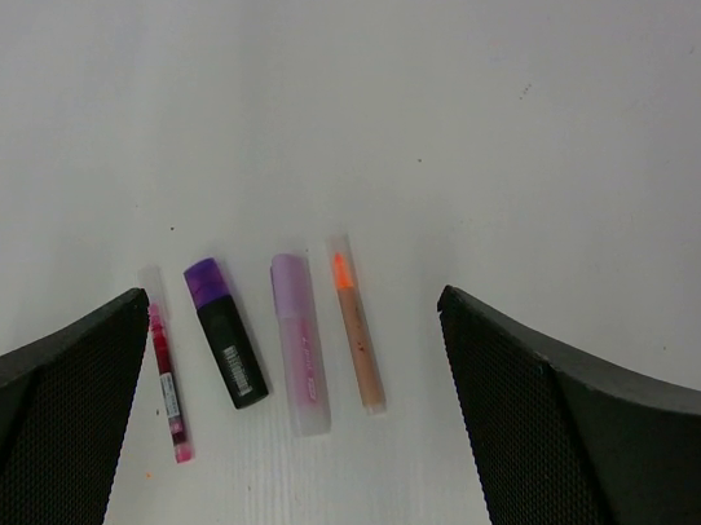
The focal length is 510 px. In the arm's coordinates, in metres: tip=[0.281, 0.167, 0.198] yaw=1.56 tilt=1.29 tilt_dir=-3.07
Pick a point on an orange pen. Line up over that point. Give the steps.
Orange pen: pixel (371, 392)
Going straight down, the gripper lands at: (381, 380)
Offset right in the image ≈ -0.006 m
Offset up in the image ≈ -0.007 m
Image right, in the arm's axes = (cos(yaw), sin(yaw)) = (cos(1.56), sin(1.56)) = (0.011, 1.000)
Image up, in the arm's axes = (-sin(yaw), cos(yaw)) = (-1.000, 0.011)
Move = offset right * image right + offset up * image up = -0.006 * (0.011, 1.000) + (-0.007) * (-1.000, 0.011) = (0.007, -0.006) m
New position = tip + move = (0.281, 0.167) + (0.007, -0.006) = (0.288, 0.161) m
Distance to move = sqrt(0.007^2 + (-0.006)^2) = 0.009 m
Lined up already (within 0.02 m)? 0.009 < 0.02, so yes
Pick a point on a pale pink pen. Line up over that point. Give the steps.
Pale pink pen: pixel (291, 276)
Going straight down, the gripper lands at: (381, 380)
Offset right in the image ≈ -0.053 m
Offset up in the image ≈ 0.069 m
Image right, in the arm's axes = (cos(yaw), sin(yaw)) = (cos(1.56), sin(1.56)) = (0.011, 1.000)
Image up, in the arm's axes = (-sin(yaw), cos(yaw)) = (-1.000, 0.011)
Move = offset right * image right + offset up * image up = -0.053 * (0.011, 1.000) + 0.069 * (-1.000, 0.011) = (-0.070, -0.052) m
New position = tip + move = (0.281, 0.167) + (-0.070, -0.052) = (0.211, 0.115) m
Distance to move = sqrt((-0.070)^2 + (-0.052)^2) = 0.087 m
Lined up already (within 0.02 m)? 0.087 >= 0.02, so no
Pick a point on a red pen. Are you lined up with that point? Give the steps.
Red pen: pixel (150, 276)
Going straight down, the gripper lands at: (381, 380)
Offset right in the image ≈ -0.171 m
Offset up in the image ≈ 0.085 m
Image right, in the arm's axes = (cos(yaw), sin(yaw)) = (cos(1.56), sin(1.56)) = (0.011, 1.000)
Image up, in the arm's axes = (-sin(yaw), cos(yaw)) = (-1.000, 0.011)
Move = offset right * image right + offset up * image up = -0.171 * (0.011, 1.000) + 0.085 * (-1.000, 0.011) = (-0.087, -0.170) m
New position = tip + move = (0.281, 0.167) + (-0.087, -0.170) = (0.194, -0.003) m
Distance to move = sqrt((-0.087)^2 + (-0.170)^2) = 0.191 m
Lined up (within 0.02 m)? 0.191 >= 0.02, so no
